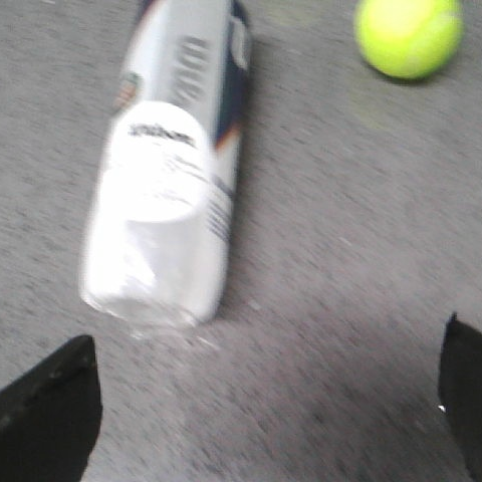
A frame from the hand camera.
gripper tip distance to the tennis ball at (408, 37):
11 inches
